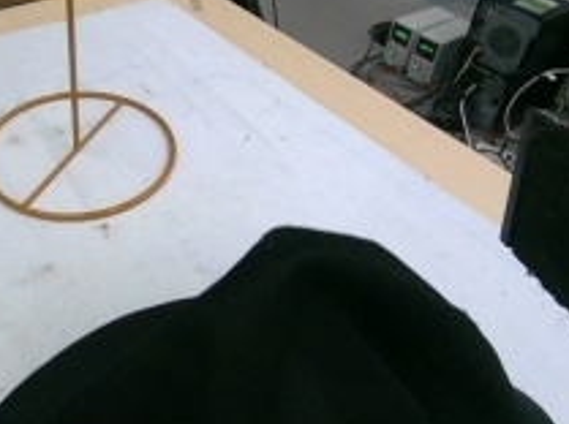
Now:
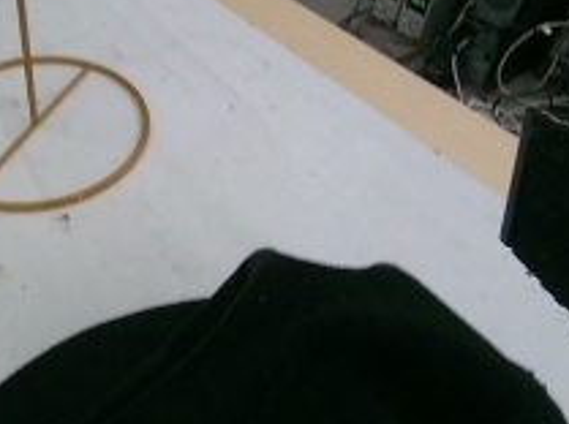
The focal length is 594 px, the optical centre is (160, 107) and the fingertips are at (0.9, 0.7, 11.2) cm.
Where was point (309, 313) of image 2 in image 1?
[301, 259]
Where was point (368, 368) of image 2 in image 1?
[344, 302]
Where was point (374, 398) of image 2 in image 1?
[349, 326]
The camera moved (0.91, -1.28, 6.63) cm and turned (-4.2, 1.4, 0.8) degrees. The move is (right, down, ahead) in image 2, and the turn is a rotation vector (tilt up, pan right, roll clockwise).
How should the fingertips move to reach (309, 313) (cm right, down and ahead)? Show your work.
Same point in image 1: (301, 259)
Lens distortion: small
With the camera's turn undone = (301, 259) rotated by (4.2, -1.4, -0.8) degrees = (285, 211)
Shift in y = 211 - 313 = -102 px
Pixels from centre = 211 - 107 = 104 px
Depth = (focal length · move down - pixels from centre · move ahead) / shift = (594 · (-1.28) - 104 · 6.63) / (-102) = (-760.32 - 689.52) / (-102) = -1449.84 / (-102) = 14.2 cm
Right of the camera = (x - centre x) · depth / focal length = (309 - 160) · 14.2 / 594 = 3.6 cm
Down from the camera = (y - centre y) · depth / focal length = (313 - 107) · 14.2 / 594 = 4.9 cm
Offset = (right, down, depth) - fingertips = (3.6, 4.9, 14.2) - (0.9, 0.7, 11.2) = (2.7, 4.2, 3.0) cm
Between the fingers? no
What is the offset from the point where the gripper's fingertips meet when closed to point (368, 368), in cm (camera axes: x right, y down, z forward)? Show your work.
Same point in image 1: (344, 302)
Lens distortion: small
With the camera's turn undone = (344, 302) rotated by (4.2, -1.4, -0.8) degrees = (327, 251)
Shift in y = 251 - 368 = -117 px
Pixels from centre = 251 - 107 = 144 px
Depth = (focal length · move down - pixels from centre · move ahead) / shift = (594 · (-1.28) - 144 · 6.63) / (-117) = (-760.32 - 954.72) / (-117) = -1715.04 / (-117) = 14.7 cm
Right of the camera = (x - centre x) · depth / focal length = (368 - 160) · 14.7 / 594 = 5.1 cm
Down from the camera = (y - centre y) · depth / focal length = (368 - 107) · 14.7 / 594 = 6.5 cm
Offset = (right, down, depth) - fingertips = (5.1, 6.5, 14.7) - (0.9, 0.7, 11.2) = (4.2, 5.8, 3.5) cm
Between the fingers? no
